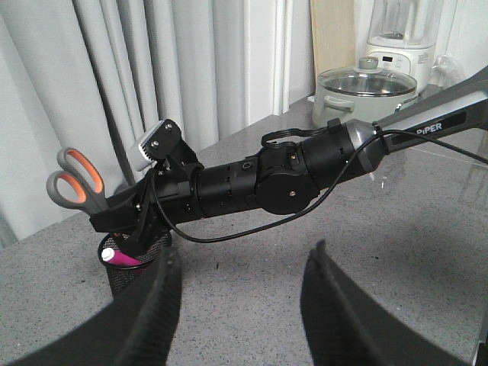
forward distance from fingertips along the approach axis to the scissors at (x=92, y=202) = 0.292 m.
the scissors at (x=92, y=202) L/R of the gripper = Left.
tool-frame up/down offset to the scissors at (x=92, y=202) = 0.115 m down.
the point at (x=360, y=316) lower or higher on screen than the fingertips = Lower.
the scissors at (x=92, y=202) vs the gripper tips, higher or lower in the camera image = Higher.
